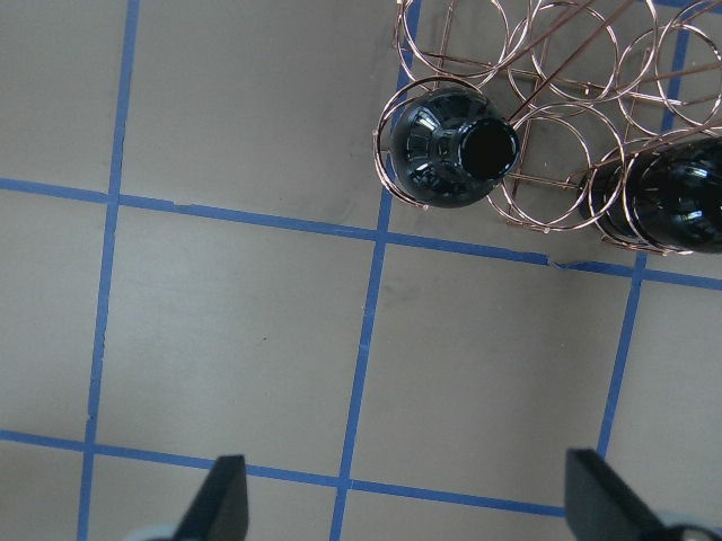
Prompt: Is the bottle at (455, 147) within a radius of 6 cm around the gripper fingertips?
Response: No.

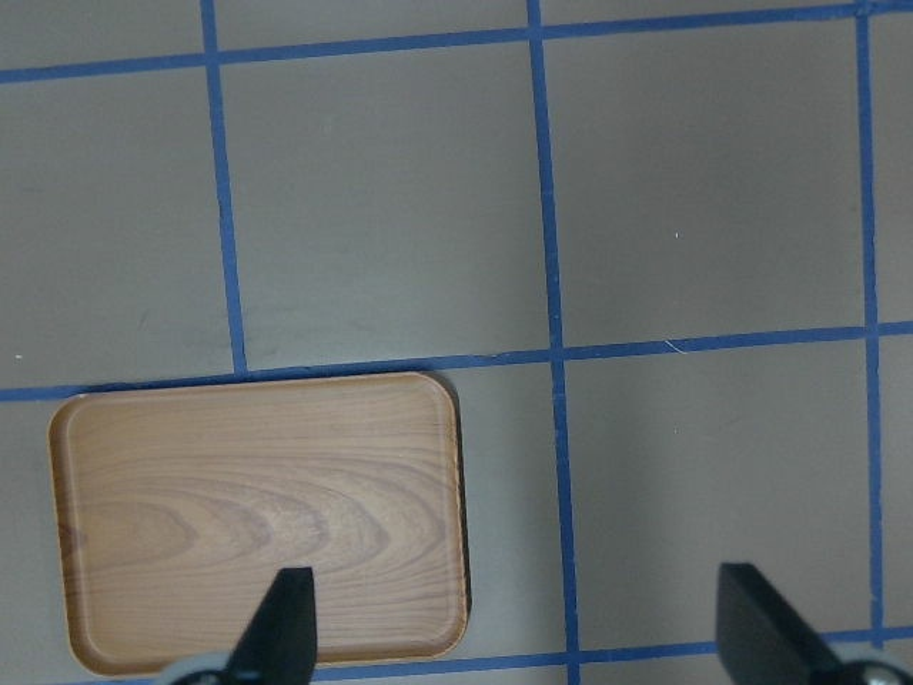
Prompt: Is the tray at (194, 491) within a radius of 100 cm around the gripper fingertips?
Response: Yes.

